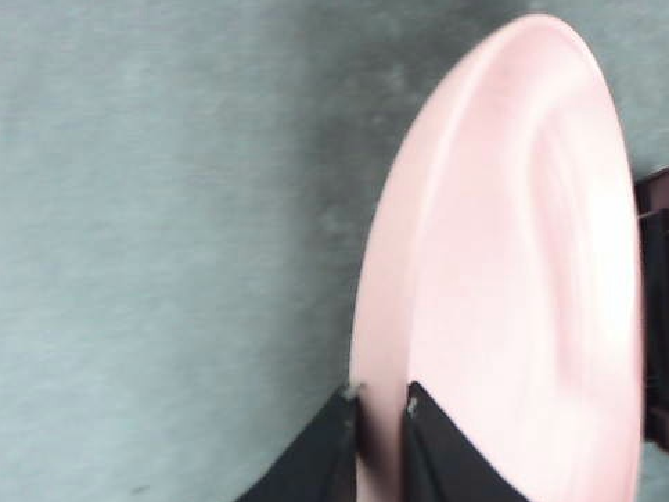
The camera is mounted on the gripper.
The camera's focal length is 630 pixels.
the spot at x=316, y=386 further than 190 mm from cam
yes
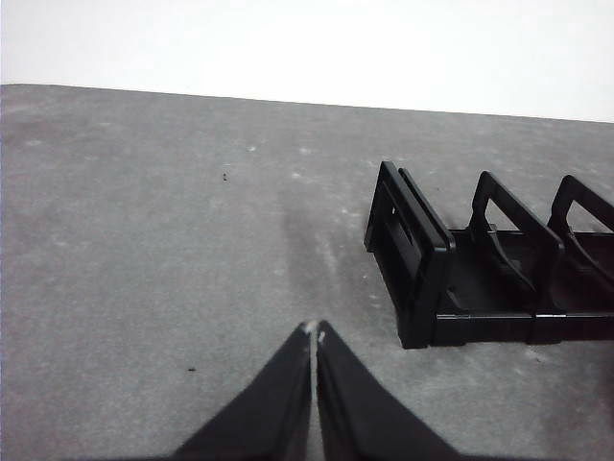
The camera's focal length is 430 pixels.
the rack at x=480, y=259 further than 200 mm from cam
yes
